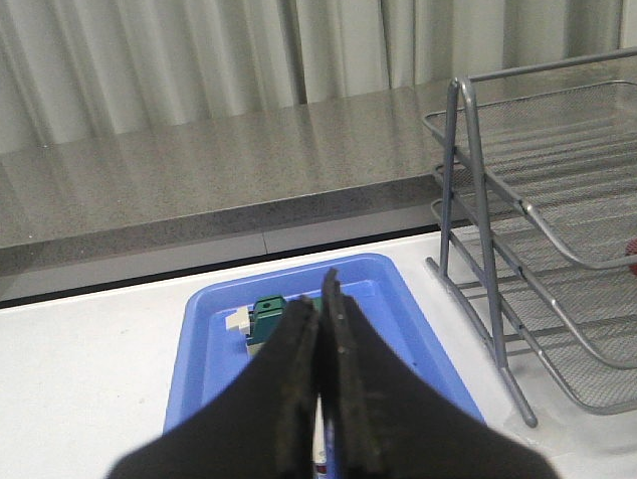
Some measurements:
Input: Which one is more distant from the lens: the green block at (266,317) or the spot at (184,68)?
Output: spot at (184,68)
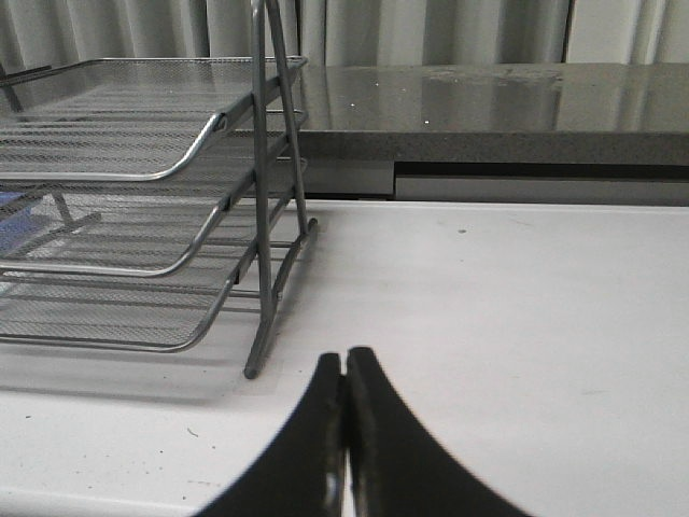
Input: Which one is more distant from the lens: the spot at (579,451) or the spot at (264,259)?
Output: spot at (264,259)
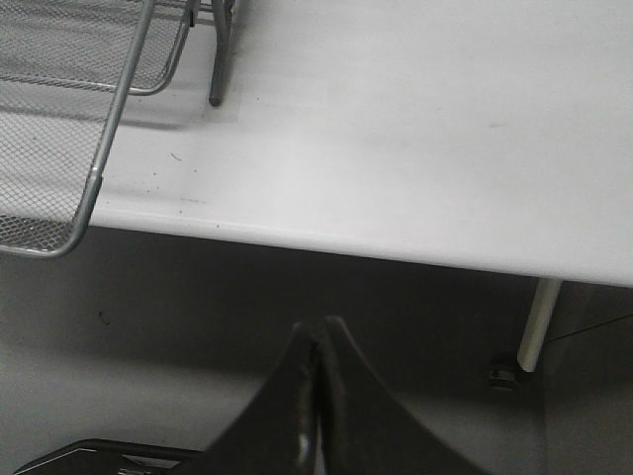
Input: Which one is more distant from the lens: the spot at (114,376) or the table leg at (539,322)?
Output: spot at (114,376)
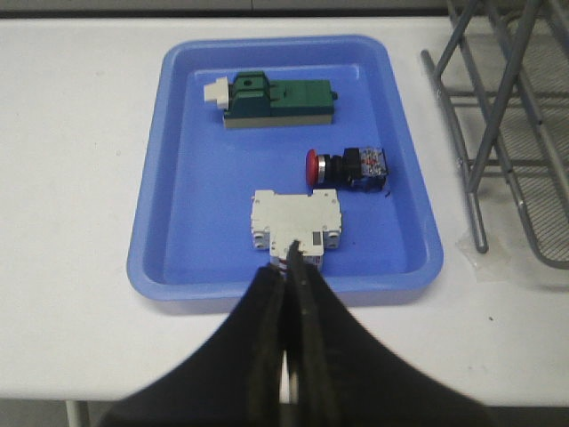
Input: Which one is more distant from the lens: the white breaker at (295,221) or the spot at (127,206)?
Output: spot at (127,206)
